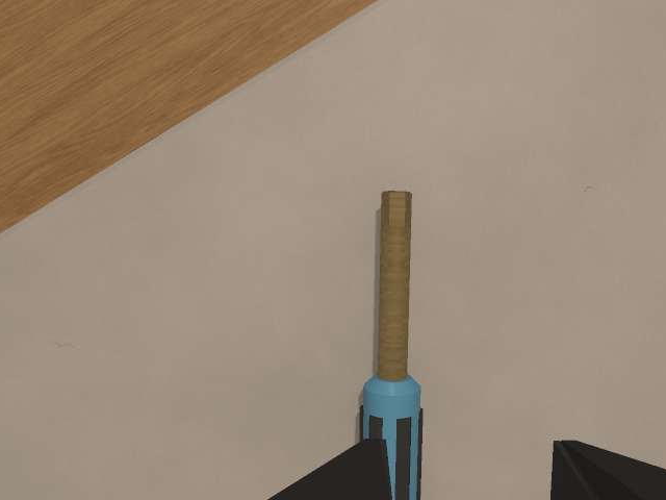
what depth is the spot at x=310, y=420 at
Around 23.5 cm.
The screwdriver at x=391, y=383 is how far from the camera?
Around 21.8 cm.
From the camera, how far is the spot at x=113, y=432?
Around 23.6 cm.
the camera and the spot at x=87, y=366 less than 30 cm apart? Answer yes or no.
Yes.
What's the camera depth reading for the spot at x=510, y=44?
Around 21.9 cm.
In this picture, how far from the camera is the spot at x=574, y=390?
Around 23.4 cm.
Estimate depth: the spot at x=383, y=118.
Around 22.3 cm.
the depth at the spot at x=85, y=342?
Around 23.3 cm.
